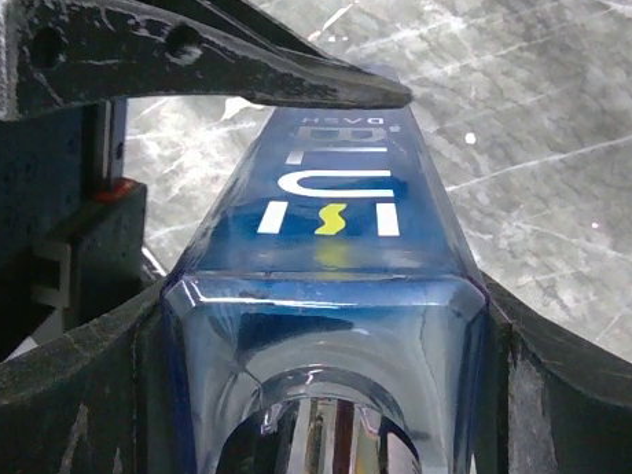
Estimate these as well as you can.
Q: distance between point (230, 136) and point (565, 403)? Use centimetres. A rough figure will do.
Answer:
~36 cm
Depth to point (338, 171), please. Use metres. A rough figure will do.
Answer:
~0.16 m
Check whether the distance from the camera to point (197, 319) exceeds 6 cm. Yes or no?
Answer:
yes
